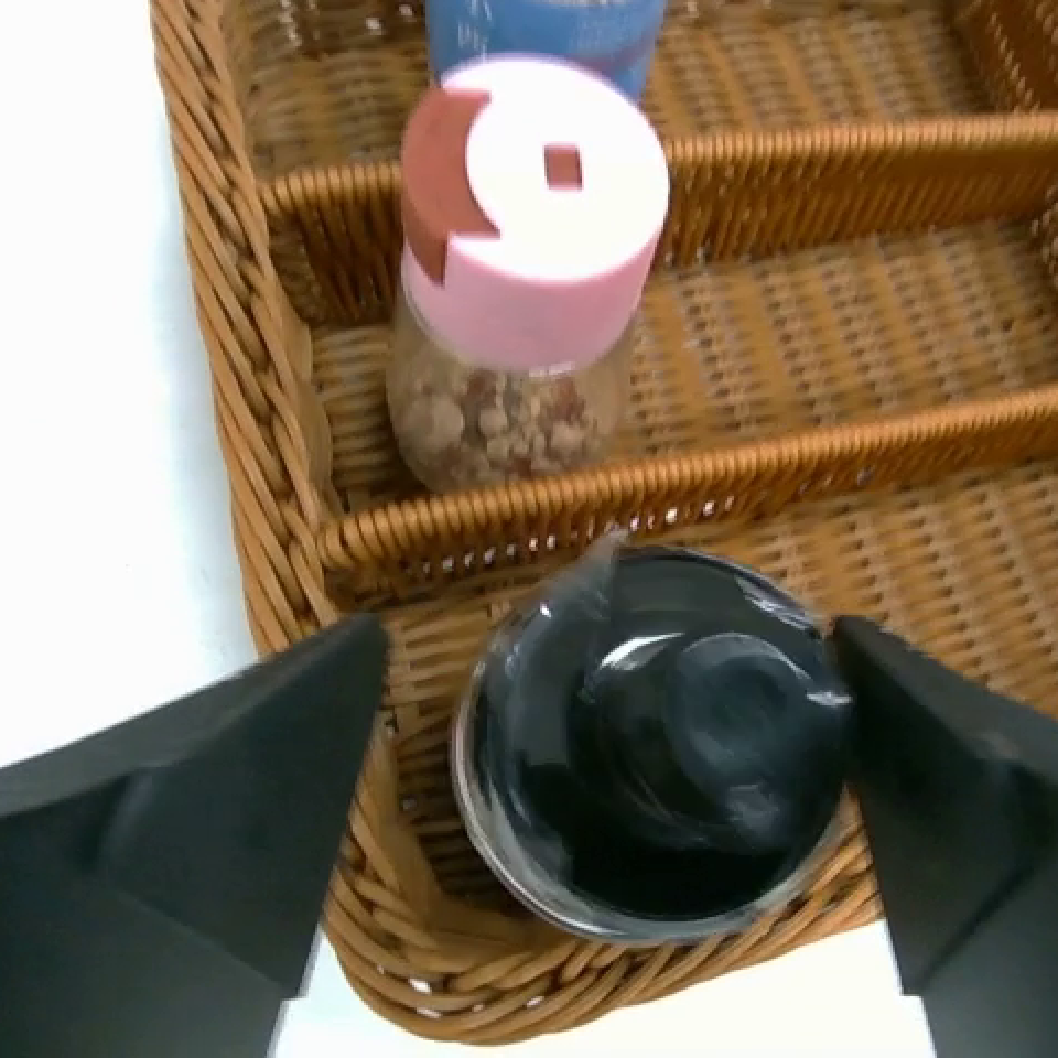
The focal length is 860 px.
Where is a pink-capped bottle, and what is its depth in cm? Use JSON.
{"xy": [536, 177], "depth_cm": 14.9}
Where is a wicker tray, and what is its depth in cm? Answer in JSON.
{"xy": [913, 441], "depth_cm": 22.2}
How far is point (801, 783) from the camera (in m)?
0.108
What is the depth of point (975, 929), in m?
0.088
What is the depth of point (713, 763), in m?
0.103
